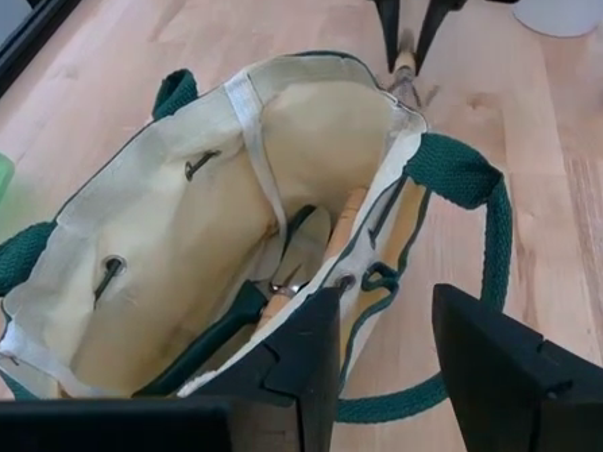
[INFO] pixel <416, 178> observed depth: 184 mm
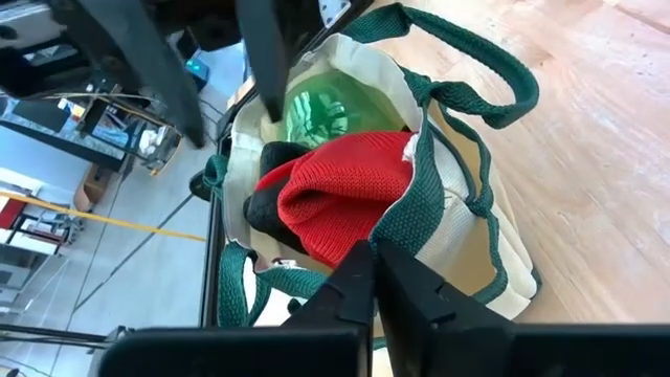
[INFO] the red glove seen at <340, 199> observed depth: 131 mm
